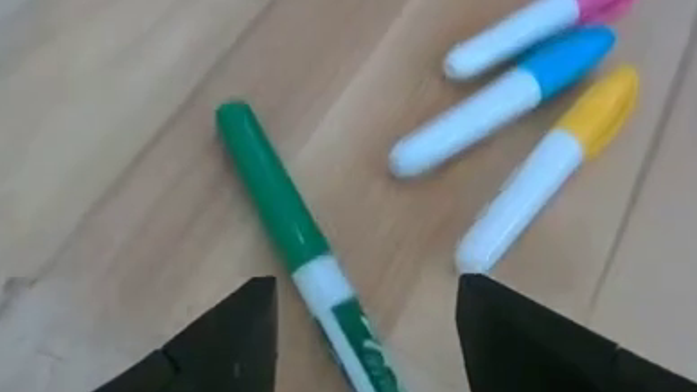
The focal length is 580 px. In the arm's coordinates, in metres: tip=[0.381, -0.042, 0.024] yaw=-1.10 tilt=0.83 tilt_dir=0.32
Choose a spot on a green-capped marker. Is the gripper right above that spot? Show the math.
Green-capped marker: pixel (293, 232)
Going straight down, the gripper lands at: (349, 333)
Error right in the image: about -0.013 m
Error up in the image: about 0.022 m
Image right, in the arm's axes = (cos(yaw), sin(yaw)) = (cos(-1.10), sin(-1.10)) = (0.454, -0.891)
Image up, in the arm's axes = (-sin(yaw), cos(yaw)) = (0.891, 0.454)
Move = error right * image right + error up * image up = -0.013 * (0.454, -0.891) + 0.022 * (0.891, 0.454) = (0.014, 0.022) m
Goal = tip + move = (0.381, -0.042) + (0.014, 0.022) = (0.395, -0.020) m
Length of the move = sqrt(0.014^2 + 0.022^2) = 0.026 m
Lined up (within 0.02 m)? 0.026 >= 0.02, so no
